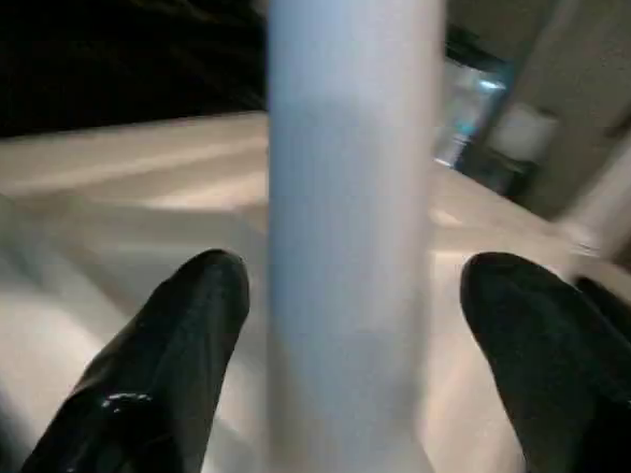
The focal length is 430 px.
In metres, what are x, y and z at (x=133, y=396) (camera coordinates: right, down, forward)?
(-0.023, 0.020, 0.054)

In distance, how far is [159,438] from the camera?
0.056 meters

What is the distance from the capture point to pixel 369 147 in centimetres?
7.4

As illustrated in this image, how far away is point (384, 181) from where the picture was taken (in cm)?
7.4

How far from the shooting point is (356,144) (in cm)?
7.4

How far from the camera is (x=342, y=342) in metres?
0.075

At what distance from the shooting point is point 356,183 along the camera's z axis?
74mm

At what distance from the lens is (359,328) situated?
7.5cm

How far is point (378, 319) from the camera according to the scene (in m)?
0.075

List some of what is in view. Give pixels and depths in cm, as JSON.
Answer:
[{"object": "leg", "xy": [346, 241], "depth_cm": 7.5}]
